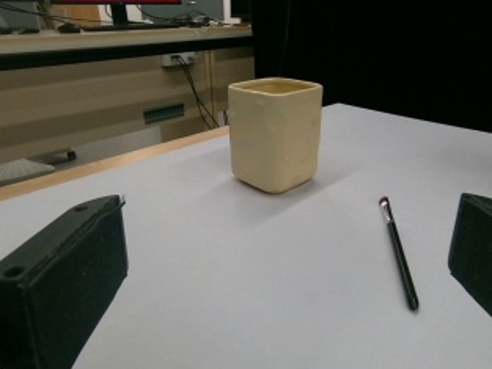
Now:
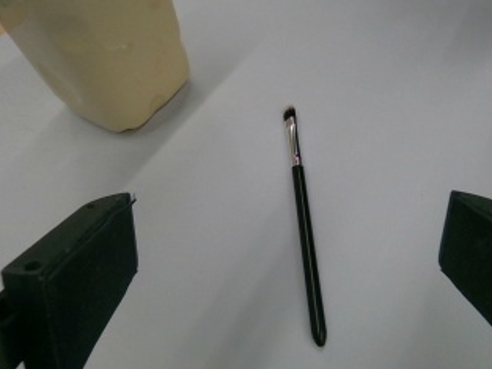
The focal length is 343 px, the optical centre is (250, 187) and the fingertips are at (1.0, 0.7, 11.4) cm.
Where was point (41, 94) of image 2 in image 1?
[218, 170]
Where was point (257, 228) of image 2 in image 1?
[362, 250]
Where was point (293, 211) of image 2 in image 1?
[388, 245]
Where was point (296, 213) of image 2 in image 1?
[391, 246]
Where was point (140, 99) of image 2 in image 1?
[289, 173]
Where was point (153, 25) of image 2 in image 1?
[310, 133]
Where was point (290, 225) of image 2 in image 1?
[386, 252]
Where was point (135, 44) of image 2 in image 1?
[300, 137]
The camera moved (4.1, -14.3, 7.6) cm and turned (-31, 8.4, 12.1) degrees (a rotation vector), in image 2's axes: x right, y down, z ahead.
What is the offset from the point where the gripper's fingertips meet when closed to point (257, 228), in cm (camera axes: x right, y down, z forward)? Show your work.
Match in image 1: (362, 250)
Lens distortion: small
Without the rotation = (362, 250) rotated by (31, -8.4, -12.1) degrees = (304, 39)
Disparity in y = 39 - 228 = -189 px
Pixels from centre = 39 - 187 = -148 px
Depth = (focal length · move down - pixels from centre · move ahead) / disparity = (343 · (-14.3) - (-148) · 7.6) / (-189) = (-4904.9 - (-1124.8)) / (-189) = -3780.1 / (-189) = 20.0 cm
Right of the camera = (x - centre x) · depth / focal length = (257 - 250) · 20.0 / 343 = 0.4 cm
Down from the camera = (y - centre y) · depth / focal length = (228 - 187) · 20.0 / 343 = 2.4 cm
Offset = (right, down, depth) - fingertips = (0.4, 2.4, 20.0) - (1.0, 0.7, 11.4) = (-0.6, 1.7, 8.6) cm
Would closing now pinch that exact spot? no
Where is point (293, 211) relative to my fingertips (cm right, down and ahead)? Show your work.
Match in image 1: (388, 245)
Lens distortion: small
Without the rotation = (388, 245) rotated by (31, -8.4, -12.1) degrees = (329, 28)
Disparity in y = 28 - 211 = -183 px
Pixels from centre = 28 - 187 = -159 px
Depth = (focal length · move down - pixels from centre · move ahead) / disparity = (343 · (-14.3) - (-159) · 7.6) / (-183) = (-4904.9 - (-1208.4)) / (-183) = -3696.5 / (-183) = 20.2 cm
Right of the camera = (x - centre x) · depth / focal length = (293 - 250) · 20.2 / 343 = 2.5 cm
Down from the camera = (y - centre y) · depth / focal length = (211 - 187) · 20.2 / 343 = 1.4 cm
Offset = (right, down, depth) - fingertips = (2.5, 1.4, 20.2) - (1.0, 0.7, 11.4) = (1.5, 0.7, 8.8) cm
Would closing now pinch that exact spot? no
